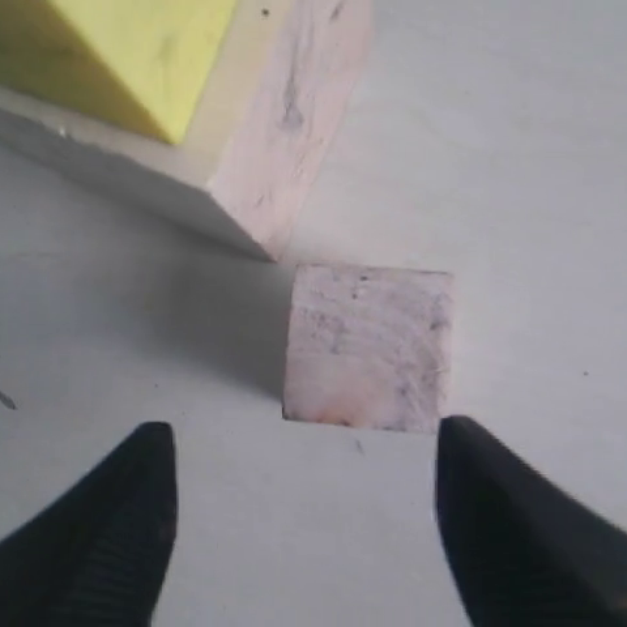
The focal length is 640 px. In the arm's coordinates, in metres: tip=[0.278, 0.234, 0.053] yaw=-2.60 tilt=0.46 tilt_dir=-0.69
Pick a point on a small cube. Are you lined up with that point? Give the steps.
Small cube: at (369, 348)
Spot straight below the gripper: (324, 439)
Error right in the picture ≈ 0.011 m
Error up in the picture ≈ 0.022 m
Picture right, in the arm's axes = (cos(yaw), sin(yaw)) = (cos(-2.60), sin(-2.60)) = (-0.857, -0.516)
Picture up, in the arm's axes = (-sin(yaw), cos(yaw)) = (0.516, -0.857)
Move = error right × picture right + error up × picture up = 0.011 × (-0.857, -0.516) + 0.022 × (0.516, -0.857) = (0.002, -0.025) m
Target = tip + move = (0.278, 0.234) + (0.002, -0.025) = (0.280, 0.209) m
Length of the move = √(0.002² + (-0.025)²) = 0.025 m
Lined up (within 0.02 m)? 0.025 ≥ 0.02, so no
